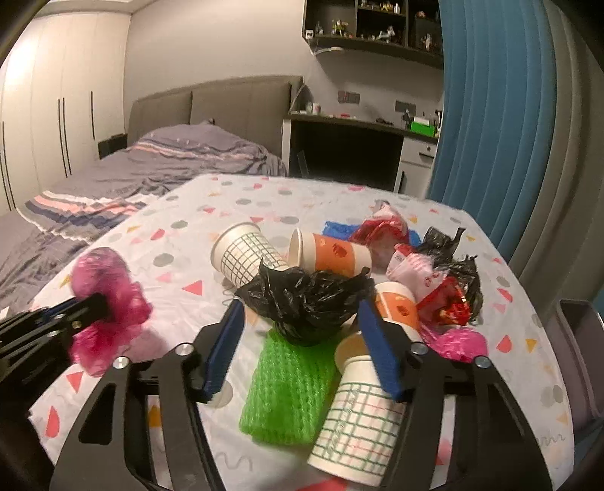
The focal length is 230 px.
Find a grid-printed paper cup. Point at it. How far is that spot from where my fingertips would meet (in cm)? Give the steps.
Where the fingertips would meet: pixel (302, 311), depth ≈ 12.9 cm
Grid-printed paper cup: pixel (240, 247), depth ≈ 23.6 cm
Ahead = object depth − fingertip depth = 23.6 − 12.9 = 10.7 cm
Right of the fingertips ≈ -6.3 cm
Down from the fingertips ≈ -3.6 cm
Distance = √(ahead² + right² + down²) = √(10.7² + (-6.3)² + (-3.6)²) = 12.9 cm
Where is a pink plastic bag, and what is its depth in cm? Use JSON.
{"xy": [101, 271], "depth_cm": 12.0}
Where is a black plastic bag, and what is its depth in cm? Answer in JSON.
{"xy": [309, 307], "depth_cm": 14.4}
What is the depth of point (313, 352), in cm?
16.8
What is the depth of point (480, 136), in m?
0.648
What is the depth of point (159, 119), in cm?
167.8
